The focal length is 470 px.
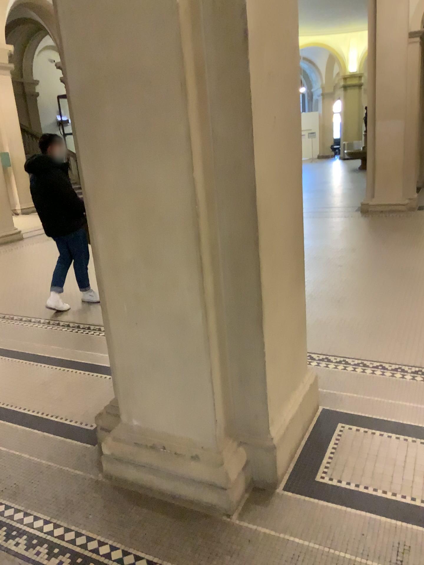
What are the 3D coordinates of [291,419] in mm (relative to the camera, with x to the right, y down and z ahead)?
(411, 731, 2389)

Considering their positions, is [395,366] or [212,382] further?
[395,366]

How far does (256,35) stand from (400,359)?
2375 millimetres

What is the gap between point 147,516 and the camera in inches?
80.4

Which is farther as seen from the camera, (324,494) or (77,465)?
(77,465)

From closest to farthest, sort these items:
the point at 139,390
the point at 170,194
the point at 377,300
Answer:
the point at 170,194, the point at 139,390, the point at 377,300

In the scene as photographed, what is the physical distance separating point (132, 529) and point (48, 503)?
46cm

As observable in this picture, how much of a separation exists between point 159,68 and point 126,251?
2.44ft

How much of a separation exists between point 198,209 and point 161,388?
85cm

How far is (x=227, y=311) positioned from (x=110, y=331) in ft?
1.86

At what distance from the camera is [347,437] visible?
2.46m

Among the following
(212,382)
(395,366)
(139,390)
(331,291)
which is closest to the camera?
(212,382)

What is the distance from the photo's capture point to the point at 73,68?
188 centimetres

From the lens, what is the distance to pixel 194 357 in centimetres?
201

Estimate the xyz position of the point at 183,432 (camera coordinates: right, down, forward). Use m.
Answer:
(-0.13, 0.72, 2.16)

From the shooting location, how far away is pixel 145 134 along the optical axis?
1.80 metres

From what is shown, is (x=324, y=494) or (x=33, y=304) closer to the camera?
(x=324, y=494)

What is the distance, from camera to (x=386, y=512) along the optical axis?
1958mm

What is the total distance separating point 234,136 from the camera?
72.4 inches

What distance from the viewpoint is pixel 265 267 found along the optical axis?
6.60 ft

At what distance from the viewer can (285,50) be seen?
6.80 ft

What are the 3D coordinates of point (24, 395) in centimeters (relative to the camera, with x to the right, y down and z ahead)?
(-128, 81, 320)

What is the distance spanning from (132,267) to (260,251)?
0.55 meters
